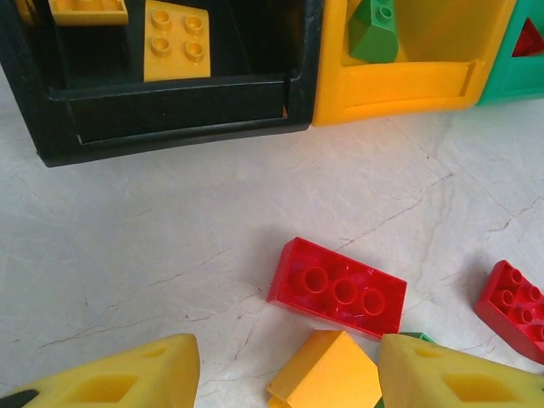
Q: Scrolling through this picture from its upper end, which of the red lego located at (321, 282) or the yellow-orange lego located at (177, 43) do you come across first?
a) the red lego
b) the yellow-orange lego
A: b)
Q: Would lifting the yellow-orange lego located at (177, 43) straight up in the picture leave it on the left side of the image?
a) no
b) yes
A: b)
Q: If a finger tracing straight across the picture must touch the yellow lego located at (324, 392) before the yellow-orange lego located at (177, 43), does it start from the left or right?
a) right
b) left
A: a)
